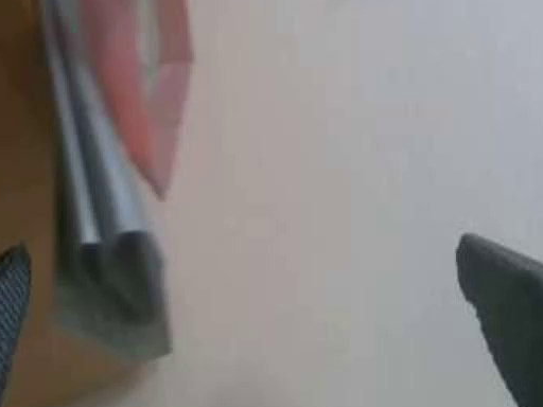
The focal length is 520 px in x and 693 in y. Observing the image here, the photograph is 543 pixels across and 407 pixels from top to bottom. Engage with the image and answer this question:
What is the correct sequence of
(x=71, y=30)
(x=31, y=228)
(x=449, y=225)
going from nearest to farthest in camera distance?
(x=71, y=30), (x=31, y=228), (x=449, y=225)

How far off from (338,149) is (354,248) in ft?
0.238

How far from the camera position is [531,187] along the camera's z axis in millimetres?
488

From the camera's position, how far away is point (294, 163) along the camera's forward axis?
480mm

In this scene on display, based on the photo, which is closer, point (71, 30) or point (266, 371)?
point (71, 30)

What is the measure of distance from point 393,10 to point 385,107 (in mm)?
85

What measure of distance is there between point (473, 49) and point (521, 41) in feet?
0.151

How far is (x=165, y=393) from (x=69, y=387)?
3.06 inches

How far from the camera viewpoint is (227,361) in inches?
16.54

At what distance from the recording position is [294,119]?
0.494m

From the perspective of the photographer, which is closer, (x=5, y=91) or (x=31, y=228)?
(x=5, y=91)

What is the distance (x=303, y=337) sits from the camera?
0.432 m

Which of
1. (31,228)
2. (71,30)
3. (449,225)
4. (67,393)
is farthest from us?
(449,225)

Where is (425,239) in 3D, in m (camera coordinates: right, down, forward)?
(0.131, 0.024, 0.466)

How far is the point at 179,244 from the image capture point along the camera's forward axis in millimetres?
448

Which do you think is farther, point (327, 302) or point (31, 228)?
point (327, 302)

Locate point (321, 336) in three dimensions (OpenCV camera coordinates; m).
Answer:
(0.040, 0.083, 0.433)

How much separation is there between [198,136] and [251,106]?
0.181ft

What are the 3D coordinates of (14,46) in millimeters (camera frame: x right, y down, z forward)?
(-71, -33, 135)

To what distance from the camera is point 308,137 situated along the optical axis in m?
0.489

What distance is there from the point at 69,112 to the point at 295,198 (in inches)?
13.56

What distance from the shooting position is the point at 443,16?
0.539 metres

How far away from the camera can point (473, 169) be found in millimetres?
490
